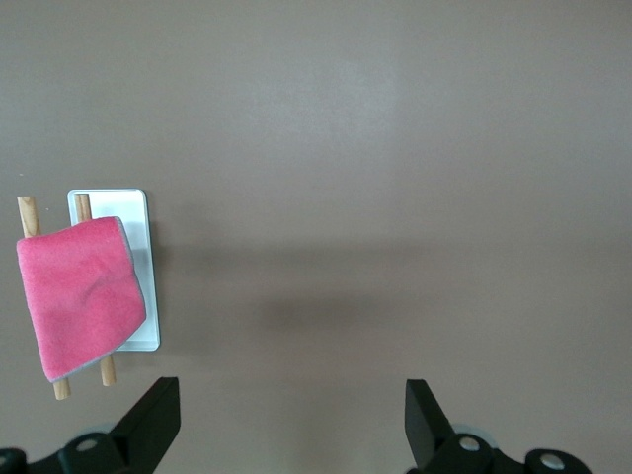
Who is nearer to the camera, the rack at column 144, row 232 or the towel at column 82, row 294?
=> The towel
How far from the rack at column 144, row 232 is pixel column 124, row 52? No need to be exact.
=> Around 0.24 m
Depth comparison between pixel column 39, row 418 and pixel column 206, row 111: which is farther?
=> Pixel column 39, row 418
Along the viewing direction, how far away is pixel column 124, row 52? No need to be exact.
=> Around 0.49 m
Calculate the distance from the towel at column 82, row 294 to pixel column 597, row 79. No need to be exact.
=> Around 0.69 m
